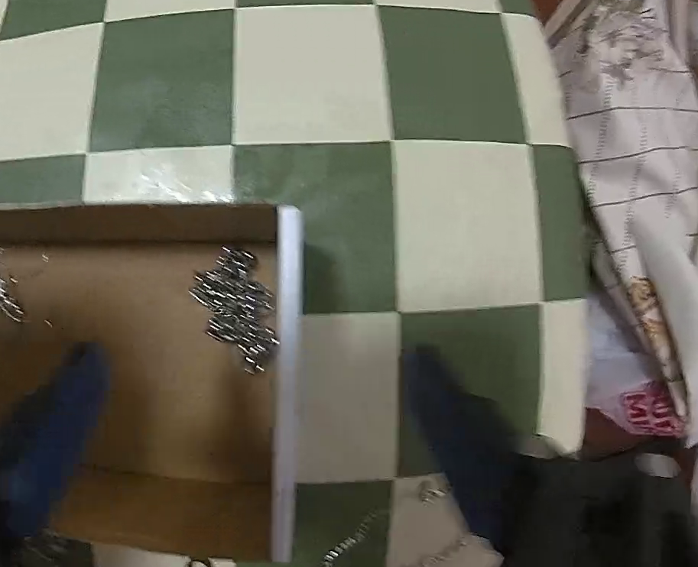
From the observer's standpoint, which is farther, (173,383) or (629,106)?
(629,106)

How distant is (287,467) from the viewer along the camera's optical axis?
5.59 inches

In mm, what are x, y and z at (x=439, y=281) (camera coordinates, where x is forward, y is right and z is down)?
(225, 44, 0)

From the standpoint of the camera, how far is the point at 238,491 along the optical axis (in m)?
0.200

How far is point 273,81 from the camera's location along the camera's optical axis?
219 millimetres

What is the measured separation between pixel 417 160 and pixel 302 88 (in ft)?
0.222

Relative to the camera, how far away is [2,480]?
63 mm

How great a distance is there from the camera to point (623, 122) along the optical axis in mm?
482

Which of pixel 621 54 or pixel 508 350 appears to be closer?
pixel 508 350

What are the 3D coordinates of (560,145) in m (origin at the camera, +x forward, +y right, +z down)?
(0.236, 0.121, -0.071)

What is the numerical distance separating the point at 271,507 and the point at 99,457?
3.64 inches

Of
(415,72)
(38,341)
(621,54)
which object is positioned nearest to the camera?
(38,341)

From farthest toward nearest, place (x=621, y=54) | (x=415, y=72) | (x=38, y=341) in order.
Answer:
(x=621, y=54)
(x=415, y=72)
(x=38, y=341)

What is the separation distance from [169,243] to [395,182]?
4.39 inches

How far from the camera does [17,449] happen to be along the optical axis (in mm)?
69

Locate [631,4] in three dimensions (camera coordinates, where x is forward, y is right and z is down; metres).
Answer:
(0.437, 0.378, -0.320)

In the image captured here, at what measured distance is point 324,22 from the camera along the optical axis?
0.224 m

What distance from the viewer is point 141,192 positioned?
8.25 inches

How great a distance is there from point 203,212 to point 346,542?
177 mm

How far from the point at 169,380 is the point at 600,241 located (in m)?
0.535

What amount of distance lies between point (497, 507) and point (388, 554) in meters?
0.169

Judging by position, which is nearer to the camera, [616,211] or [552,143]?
[552,143]

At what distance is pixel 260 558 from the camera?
0.140 metres
